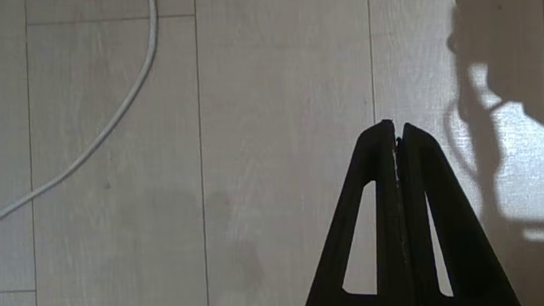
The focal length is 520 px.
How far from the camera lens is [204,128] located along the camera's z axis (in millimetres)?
599

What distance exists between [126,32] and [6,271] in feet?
1.011

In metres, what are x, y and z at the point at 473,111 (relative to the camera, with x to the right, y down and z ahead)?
(0.225, -0.047, 0.549)

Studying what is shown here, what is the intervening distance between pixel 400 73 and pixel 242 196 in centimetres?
22.4

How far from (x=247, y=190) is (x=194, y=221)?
2.72 inches

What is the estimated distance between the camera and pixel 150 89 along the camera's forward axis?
24.02 inches

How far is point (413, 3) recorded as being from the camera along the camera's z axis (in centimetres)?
56.2

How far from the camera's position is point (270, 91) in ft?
1.928

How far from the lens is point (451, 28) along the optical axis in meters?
0.554

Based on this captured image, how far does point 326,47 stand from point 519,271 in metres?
0.333

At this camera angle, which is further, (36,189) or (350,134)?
(36,189)

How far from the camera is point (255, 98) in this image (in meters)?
0.590

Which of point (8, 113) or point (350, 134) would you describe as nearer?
point (350, 134)

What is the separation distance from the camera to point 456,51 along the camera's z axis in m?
0.553

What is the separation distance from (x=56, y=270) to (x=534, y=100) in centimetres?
57.5

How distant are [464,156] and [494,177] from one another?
4.1 cm

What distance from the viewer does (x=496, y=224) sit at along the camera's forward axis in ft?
1.783

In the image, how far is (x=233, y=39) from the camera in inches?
23.46

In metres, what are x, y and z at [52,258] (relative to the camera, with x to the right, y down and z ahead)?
(-0.247, 0.121, 0.627)

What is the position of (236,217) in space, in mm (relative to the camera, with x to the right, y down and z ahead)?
(-38, 71, 590)
